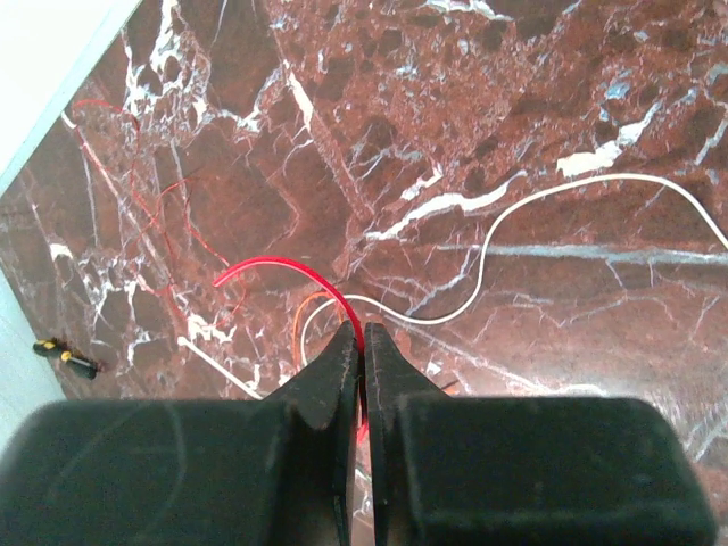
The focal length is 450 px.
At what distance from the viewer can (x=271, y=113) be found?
355 millimetres

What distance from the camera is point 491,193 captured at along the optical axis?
0.282 m

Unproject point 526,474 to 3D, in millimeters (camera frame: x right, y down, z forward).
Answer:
(11, 14, 30)

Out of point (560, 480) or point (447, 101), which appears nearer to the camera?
point (560, 480)

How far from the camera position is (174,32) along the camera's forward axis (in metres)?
0.384

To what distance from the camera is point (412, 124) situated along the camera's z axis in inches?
11.65

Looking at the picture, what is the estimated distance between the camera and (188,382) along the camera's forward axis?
1.797 ft

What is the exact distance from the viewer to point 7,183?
649 millimetres

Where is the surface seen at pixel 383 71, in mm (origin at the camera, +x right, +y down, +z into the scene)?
(11, -137, 295)

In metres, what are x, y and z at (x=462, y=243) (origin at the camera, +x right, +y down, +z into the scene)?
(0.065, -0.022, 0.303)

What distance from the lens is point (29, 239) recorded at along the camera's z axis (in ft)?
2.195

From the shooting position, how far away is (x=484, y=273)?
0.301 meters

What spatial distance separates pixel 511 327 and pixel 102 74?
46.7 centimetres

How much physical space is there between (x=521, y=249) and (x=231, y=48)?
0.276 meters

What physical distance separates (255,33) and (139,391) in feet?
1.675

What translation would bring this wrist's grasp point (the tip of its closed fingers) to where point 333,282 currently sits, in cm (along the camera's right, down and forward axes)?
(-2.2, -1.3, 22.4)

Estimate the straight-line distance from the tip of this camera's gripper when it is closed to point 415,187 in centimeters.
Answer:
18.3

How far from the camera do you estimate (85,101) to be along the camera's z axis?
484 millimetres

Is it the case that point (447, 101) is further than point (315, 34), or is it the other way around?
point (315, 34)

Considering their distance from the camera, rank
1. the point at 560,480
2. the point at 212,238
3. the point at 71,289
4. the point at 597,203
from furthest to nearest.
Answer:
the point at 71,289 > the point at 212,238 > the point at 597,203 > the point at 560,480

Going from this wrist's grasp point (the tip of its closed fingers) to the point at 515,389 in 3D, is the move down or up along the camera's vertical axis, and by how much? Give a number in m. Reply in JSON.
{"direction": "down", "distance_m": 0.062}

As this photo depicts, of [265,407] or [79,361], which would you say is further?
[79,361]

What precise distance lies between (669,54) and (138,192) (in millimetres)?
479

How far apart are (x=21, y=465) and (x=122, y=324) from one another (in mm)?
641

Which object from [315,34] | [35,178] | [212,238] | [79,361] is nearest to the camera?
[315,34]

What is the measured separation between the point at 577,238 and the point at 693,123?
0.079 meters

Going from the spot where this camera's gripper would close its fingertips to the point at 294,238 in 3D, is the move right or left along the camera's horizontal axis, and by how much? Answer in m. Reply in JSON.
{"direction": "left", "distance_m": 0.057}
